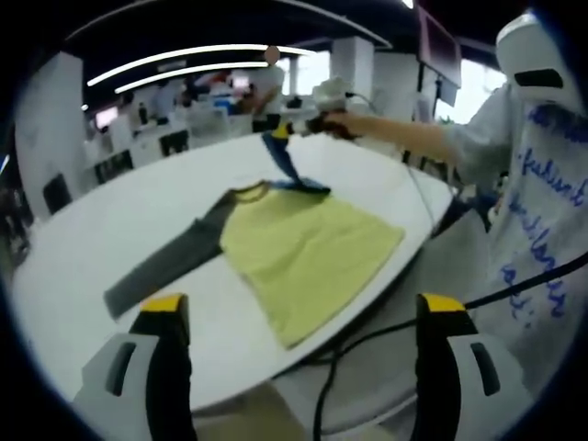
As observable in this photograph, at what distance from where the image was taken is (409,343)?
232 mm

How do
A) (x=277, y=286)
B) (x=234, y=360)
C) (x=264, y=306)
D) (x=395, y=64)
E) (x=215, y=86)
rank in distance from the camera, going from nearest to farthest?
(x=234, y=360), (x=264, y=306), (x=277, y=286), (x=395, y=64), (x=215, y=86)

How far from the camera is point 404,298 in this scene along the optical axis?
317 millimetres

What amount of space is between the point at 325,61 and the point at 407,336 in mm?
5674

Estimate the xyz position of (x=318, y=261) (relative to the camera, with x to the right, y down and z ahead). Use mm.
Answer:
(32, 88, 376)

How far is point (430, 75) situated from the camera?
9.041 ft

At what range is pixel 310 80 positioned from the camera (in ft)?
14.950

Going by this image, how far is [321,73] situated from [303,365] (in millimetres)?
5706

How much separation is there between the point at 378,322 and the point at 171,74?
258.29 inches

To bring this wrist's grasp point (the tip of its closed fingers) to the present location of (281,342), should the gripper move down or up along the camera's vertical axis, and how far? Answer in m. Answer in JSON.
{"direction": "down", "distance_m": 0.134}

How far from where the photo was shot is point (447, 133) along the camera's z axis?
0.856ft

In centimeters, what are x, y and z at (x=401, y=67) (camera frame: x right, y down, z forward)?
(233.6, -348.2, 313.1)

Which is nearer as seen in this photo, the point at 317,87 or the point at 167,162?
the point at 317,87

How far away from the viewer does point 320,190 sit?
582 millimetres

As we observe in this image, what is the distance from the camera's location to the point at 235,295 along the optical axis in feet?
1.003

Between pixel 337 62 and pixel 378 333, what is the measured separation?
500.6cm

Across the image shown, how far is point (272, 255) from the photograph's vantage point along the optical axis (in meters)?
0.375

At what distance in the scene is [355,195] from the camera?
0.592m

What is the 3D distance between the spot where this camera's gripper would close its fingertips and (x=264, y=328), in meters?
0.192

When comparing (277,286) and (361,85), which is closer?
(277,286)

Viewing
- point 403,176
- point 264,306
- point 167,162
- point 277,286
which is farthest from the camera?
point 167,162

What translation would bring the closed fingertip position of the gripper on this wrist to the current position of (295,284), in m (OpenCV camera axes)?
(-0.010, 0.069, 0.205)

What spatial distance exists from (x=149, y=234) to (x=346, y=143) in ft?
3.523

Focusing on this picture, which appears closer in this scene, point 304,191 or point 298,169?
point 304,191

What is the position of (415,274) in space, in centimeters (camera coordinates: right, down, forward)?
(24.3, 12.4, 35.6)

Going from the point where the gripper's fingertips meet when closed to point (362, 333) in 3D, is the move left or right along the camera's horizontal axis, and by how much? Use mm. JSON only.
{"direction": "right", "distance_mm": 103}

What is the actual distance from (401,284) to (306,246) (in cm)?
22.0
